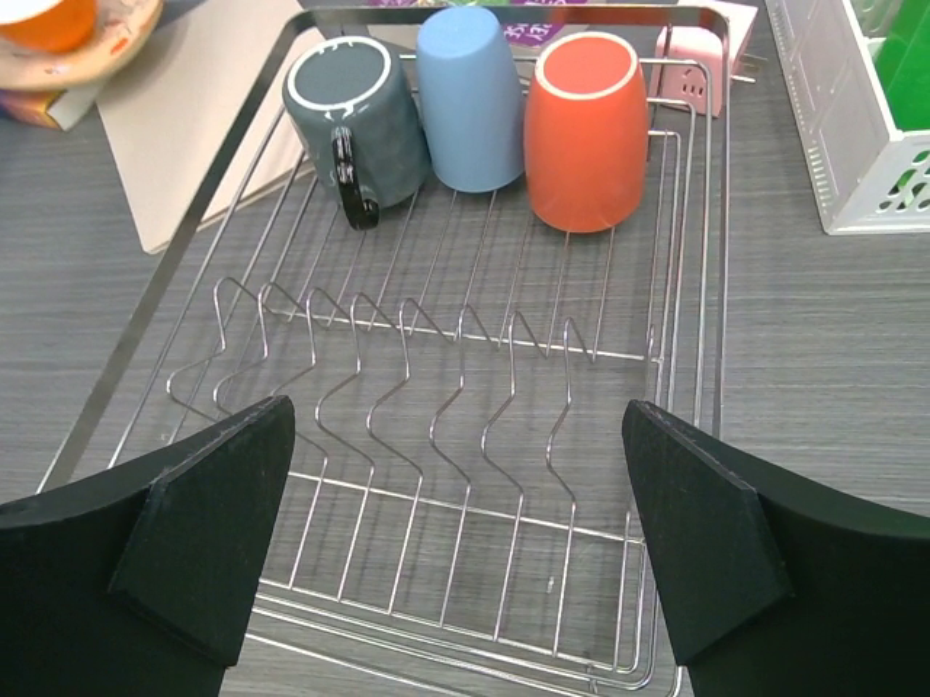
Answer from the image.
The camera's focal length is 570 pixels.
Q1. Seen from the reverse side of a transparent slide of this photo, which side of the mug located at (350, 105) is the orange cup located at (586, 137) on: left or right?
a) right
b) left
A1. b) left

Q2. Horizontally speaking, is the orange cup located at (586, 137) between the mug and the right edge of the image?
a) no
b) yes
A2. b) yes

